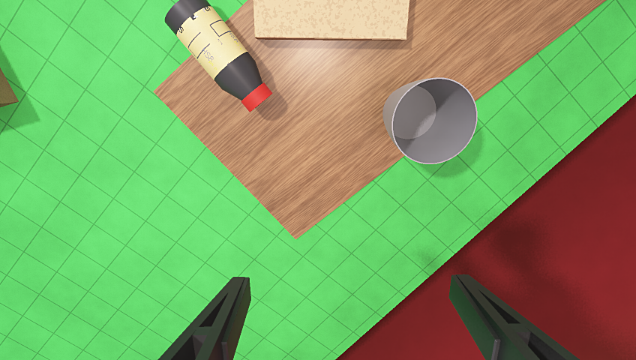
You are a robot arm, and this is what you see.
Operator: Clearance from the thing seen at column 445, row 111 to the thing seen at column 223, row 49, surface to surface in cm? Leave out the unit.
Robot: 11.3
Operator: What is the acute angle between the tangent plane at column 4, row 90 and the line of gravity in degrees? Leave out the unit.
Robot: 0
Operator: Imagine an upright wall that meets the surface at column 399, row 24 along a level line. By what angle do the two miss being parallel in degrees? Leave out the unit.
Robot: 90
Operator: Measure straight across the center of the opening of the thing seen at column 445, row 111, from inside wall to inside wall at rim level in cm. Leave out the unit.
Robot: 7.3
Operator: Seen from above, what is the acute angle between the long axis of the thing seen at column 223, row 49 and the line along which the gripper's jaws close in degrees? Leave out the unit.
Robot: 53
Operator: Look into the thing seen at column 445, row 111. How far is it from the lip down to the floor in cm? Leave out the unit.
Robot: 7.2
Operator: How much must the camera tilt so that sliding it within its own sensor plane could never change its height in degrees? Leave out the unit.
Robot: 18
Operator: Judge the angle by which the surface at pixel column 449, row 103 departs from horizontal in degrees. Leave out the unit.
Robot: 82
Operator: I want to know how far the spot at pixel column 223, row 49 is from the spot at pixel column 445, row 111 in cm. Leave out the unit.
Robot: 22.4
